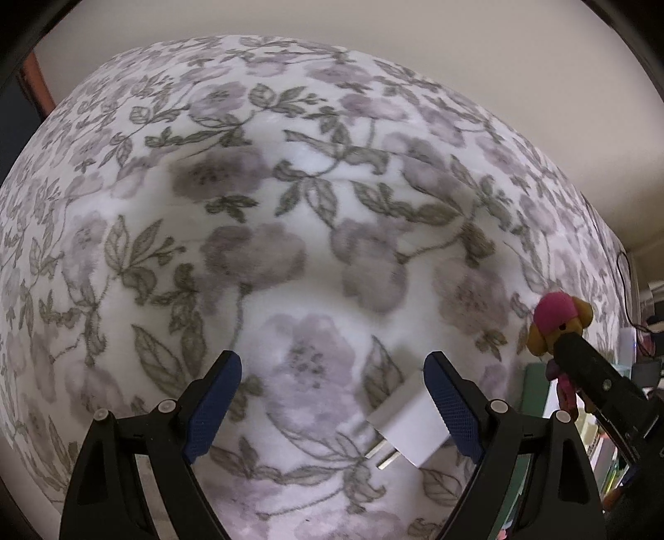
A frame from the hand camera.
the point at (318, 369) depth from viewpoint ... 14.2 cm
the point at (187, 268) distance to camera ... 14.4 cm
distance between the point at (187, 268) and the point at (316, 457) ... 14.2 cm
the point at (316, 457) z distance from camera ... 12.8 cm
distance from the point at (175, 167) to the point at (318, 369) ... 18.2 cm
the point at (459, 278) z distance from camera ... 16.9 cm
